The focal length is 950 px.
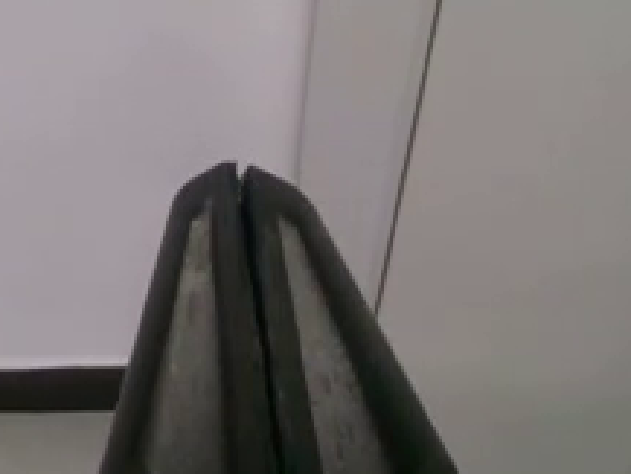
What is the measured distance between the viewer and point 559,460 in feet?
2.314

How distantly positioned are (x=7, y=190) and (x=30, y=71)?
0.112 metres

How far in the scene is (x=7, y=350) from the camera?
86.7 cm

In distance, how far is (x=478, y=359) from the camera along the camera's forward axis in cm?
61.2

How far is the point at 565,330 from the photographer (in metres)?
0.609

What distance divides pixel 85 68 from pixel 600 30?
380 mm

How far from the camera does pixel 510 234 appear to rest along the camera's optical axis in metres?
0.546

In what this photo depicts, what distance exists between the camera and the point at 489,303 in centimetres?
58.1

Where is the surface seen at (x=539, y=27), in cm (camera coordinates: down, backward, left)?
(-9.7, -46.4, -10.0)

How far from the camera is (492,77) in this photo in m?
0.475

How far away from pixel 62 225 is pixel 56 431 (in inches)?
9.21

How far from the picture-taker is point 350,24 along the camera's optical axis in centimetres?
58.2

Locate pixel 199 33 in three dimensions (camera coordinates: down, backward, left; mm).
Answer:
(-150, -699, 88)

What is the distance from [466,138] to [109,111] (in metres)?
0.330

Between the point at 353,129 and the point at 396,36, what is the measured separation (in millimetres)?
102

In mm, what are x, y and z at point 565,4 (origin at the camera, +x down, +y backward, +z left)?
(-106, -458, -111)

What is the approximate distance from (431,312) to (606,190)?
0.382 ft

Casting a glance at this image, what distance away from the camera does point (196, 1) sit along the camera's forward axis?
2.239ft
